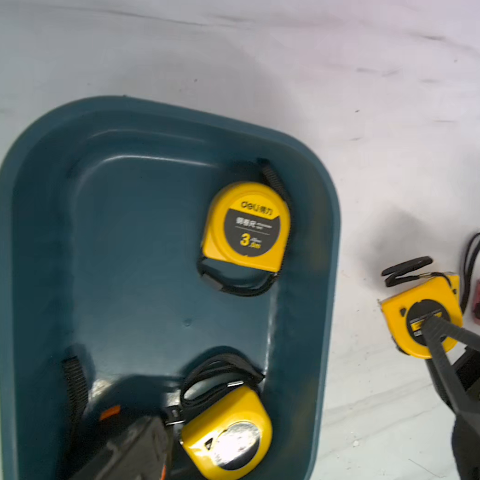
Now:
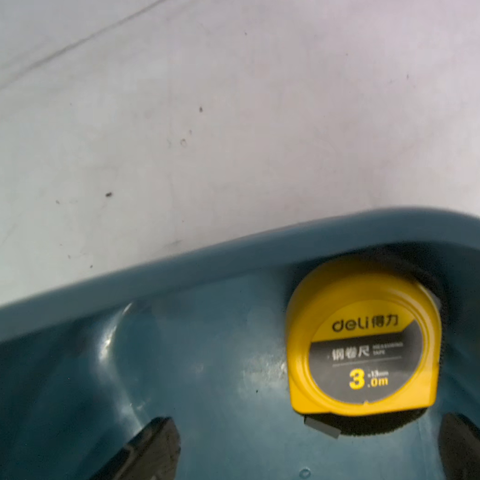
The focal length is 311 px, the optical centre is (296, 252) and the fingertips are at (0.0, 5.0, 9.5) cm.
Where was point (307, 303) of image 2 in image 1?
[226, 192]
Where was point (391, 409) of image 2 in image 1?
[256, 266]
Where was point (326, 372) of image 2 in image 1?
[231, 229]
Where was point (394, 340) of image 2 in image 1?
[267, 223]
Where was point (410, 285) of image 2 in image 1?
[281, 200]
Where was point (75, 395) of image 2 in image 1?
[55, 206]
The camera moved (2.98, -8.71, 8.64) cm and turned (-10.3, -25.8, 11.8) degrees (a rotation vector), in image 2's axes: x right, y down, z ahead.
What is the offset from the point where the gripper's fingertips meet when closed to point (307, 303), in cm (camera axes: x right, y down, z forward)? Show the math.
Same point in image 1: (226, 192)
Lens distortion: small
Without the rotation = (226, 192) rotated by (10.3, 25.8, -11.8) degrees = (350, 133)
Shift in y = 133 - 303 = -170 px
Pixels from centre = 133 - 252 = -119 px
Depth = (focal length * move down - pixels from centre * move ahead) / shift = (311 * (-8.71) - (-119) * 8.64) / (-170) = (-2708.81 - (-1028.16)) / (-170) = -1680.65 / (-170) = 9.9 cm
Right of the camera = (x - centre x) * depth / focal length = (307 - 296) * 9.9 / 311 = 0.4 cm
Down from the camera = (y - centre y) * depth / focal length = (303 - 252) * 9.9 / 311 = 1.6 cm
Offset = (right, down, depth) - fingertips = (0.4, 1.6, 9.9) - (0.0, 5.0, 9.5) = (0.4, -3.4, 0.4) cm
Is that point where the fingertips would close? no
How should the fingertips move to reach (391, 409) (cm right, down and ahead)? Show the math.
Same point in image 1: (256, 266)
Lens distortion: small
Without the rotation = (256, 266) rotated by (10.3, 25.8, -11.8) degrees = (397, 202)
Shift in y = 202 - 409 = -207 px
Pixels from centre = 202 - 252 = -50 px
Depth = (focal length * move down - pixels from centre * move ahead) / shift = (311 * (-8.71) - (-50) * 8.64) / (-207) = (-2708.81 - (-432)) / (-207) = -2276.81 / (-207) = 11.0 cm
Right of the camera: about 3.4 cm
Down from the camera: about 5.2 cm
Offset = (right, down, depth) - fingertips = (3.4, 5.2, 11.0) - (0.0, 5.0, 9.5) = (3.4, 0.2, 1.5) cm
Is that point where the fingertips would close? maybe
